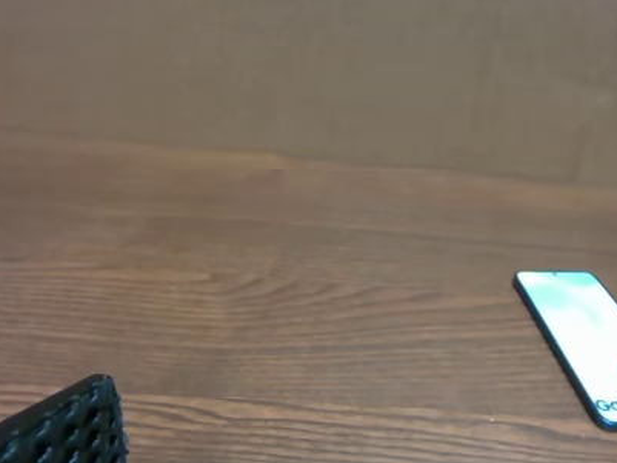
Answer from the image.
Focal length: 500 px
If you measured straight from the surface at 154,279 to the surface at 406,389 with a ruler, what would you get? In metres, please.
0.211 m
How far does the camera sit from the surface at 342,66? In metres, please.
0.568 m
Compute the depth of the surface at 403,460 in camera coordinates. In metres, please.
0.270 m
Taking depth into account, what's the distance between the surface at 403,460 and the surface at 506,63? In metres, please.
0.457 m
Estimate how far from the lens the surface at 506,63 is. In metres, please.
0.548 m
